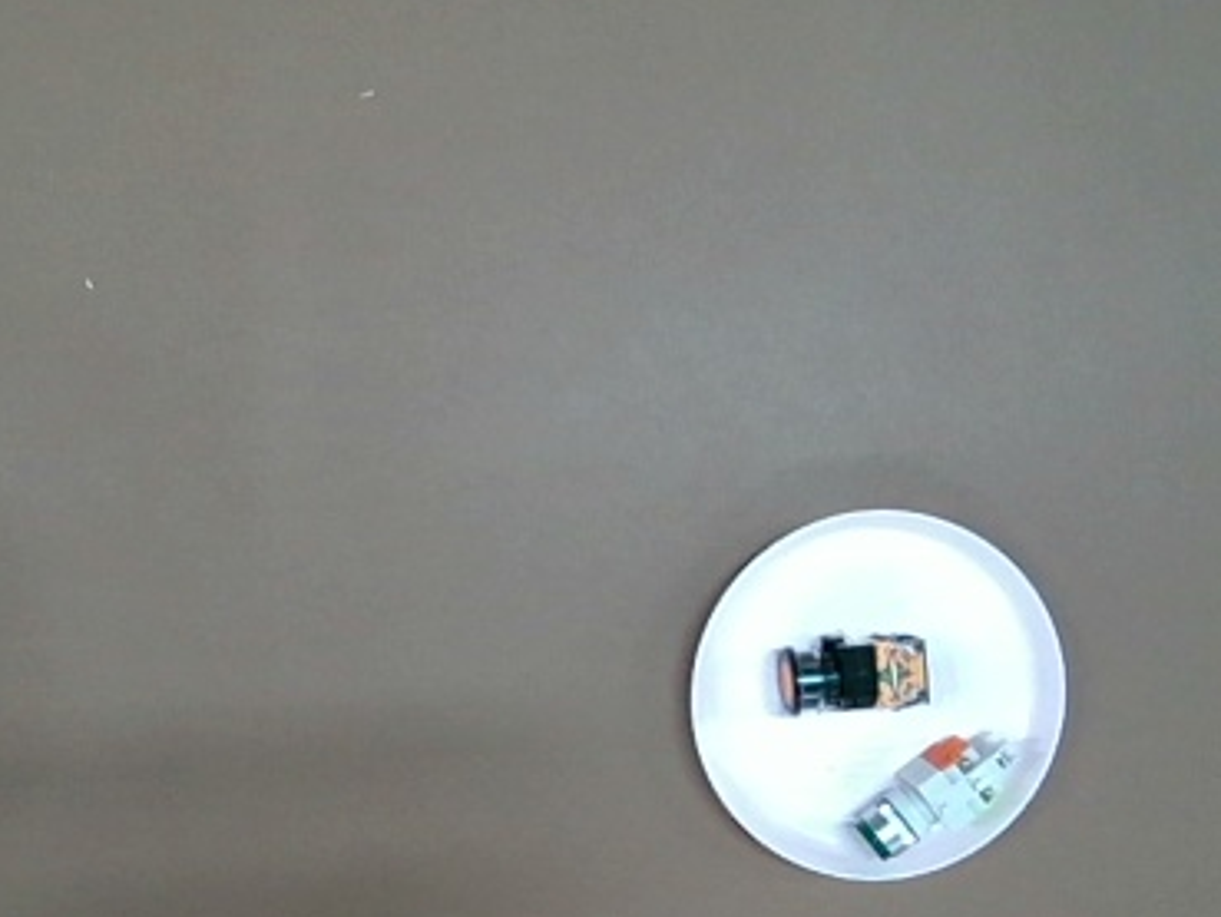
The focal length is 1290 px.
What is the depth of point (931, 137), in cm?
62.3
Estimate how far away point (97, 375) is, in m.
0.643
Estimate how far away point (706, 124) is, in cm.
62.5
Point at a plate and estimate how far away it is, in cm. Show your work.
Position in the image: (881, 571)
Opposite edges: (693, 695), (1063, 695)
Size in the image = 1063 - 693 = 370 px
True size ≈ 18.4 cm
Depth = focal length × true size / size in the image = 1290 × 18.4 / 370 = 64.2 cm
